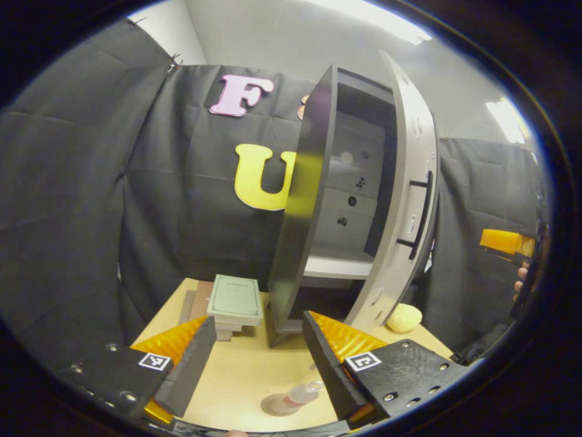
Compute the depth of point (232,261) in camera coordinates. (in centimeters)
Approx. 92.0cm.
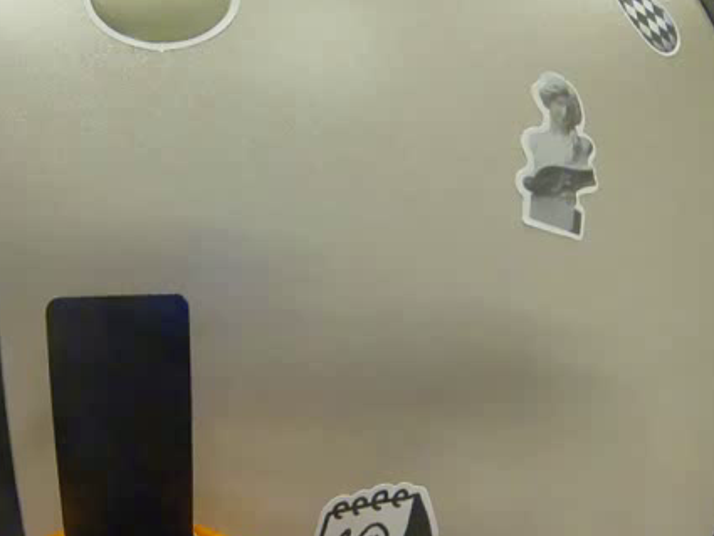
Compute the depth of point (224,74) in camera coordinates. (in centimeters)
Approx. 13.7cm.
